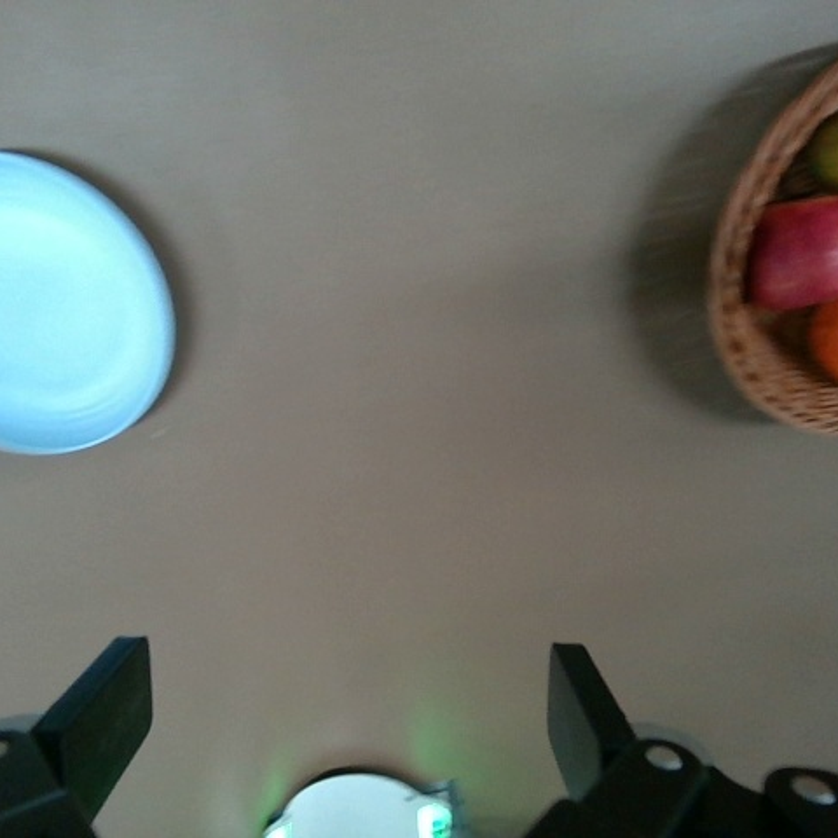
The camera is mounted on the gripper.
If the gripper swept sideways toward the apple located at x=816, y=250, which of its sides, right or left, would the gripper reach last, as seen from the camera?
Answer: right
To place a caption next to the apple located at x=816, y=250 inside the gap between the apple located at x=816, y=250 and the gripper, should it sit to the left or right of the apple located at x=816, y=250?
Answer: left
